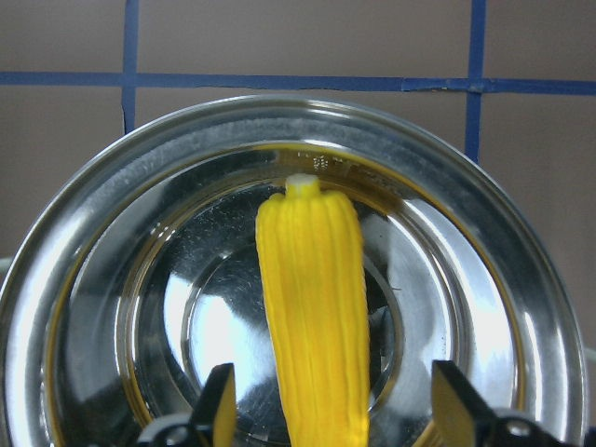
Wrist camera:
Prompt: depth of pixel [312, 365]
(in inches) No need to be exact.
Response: About 8 inches from the camera.

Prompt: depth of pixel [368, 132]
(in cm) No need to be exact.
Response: Roughly 18 centimetres.

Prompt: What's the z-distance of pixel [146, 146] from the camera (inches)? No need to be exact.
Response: Around 7 inches.

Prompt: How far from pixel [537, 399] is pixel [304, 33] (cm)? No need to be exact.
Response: Just about 26 centimetres.

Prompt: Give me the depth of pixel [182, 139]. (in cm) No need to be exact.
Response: Looks like 19 centimetres.

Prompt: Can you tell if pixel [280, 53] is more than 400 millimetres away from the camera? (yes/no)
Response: no

